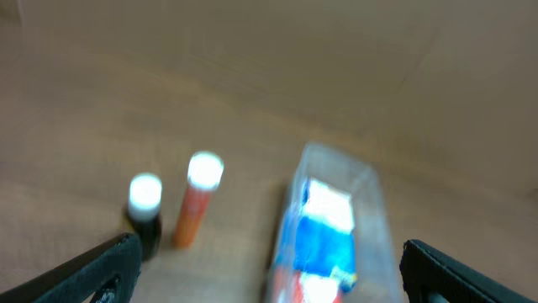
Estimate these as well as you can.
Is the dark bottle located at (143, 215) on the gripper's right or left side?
Pretty sure it's left.

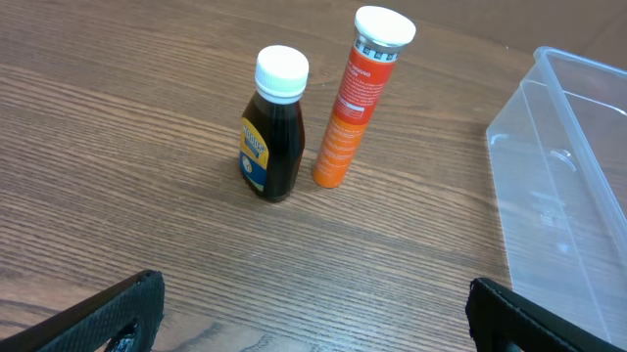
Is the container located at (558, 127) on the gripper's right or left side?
Pretty sure it's right.

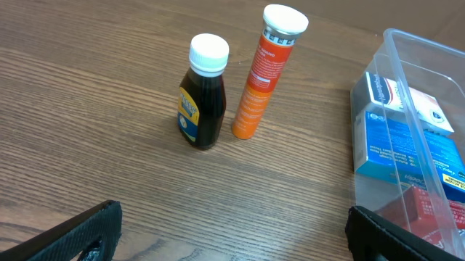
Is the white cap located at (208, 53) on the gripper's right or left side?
Pretty sure it's left.

